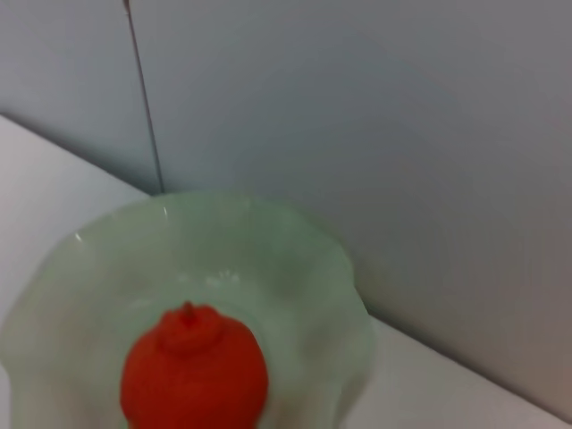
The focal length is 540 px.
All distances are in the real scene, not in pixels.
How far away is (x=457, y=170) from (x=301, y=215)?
12.8 cm

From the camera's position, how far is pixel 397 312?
0.39 m

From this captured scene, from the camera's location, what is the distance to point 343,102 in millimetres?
309

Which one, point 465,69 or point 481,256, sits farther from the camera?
point 481,256

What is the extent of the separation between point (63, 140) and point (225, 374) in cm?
32.7

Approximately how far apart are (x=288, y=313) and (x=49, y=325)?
158 millimetres

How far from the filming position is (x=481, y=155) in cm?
27.9

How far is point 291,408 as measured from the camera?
33.2cm

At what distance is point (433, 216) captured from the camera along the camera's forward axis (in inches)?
12.59

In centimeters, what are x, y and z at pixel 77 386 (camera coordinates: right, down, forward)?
(-13.3, 10.6, 33.9)

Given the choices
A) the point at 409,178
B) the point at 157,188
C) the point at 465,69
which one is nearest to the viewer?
the point at 465,69

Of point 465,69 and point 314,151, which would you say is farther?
point 314,151

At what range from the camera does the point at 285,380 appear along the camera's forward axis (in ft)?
1.15

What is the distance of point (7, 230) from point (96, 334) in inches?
5.53

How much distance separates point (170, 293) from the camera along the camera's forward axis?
0.40 meters

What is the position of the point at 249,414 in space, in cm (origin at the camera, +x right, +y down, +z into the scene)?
(-2.4, 11.4, 31.2)

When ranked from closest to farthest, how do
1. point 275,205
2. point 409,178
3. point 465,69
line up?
1. point 465,69
2. point 409,178
3. point 275,205

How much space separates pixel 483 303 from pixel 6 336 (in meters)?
0.29

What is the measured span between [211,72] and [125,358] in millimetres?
199

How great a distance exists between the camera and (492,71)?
25.0 centimetres

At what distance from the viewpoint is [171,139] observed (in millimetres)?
427

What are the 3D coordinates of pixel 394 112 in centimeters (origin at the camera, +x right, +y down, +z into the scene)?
(5.5, -5.6, 29.3)
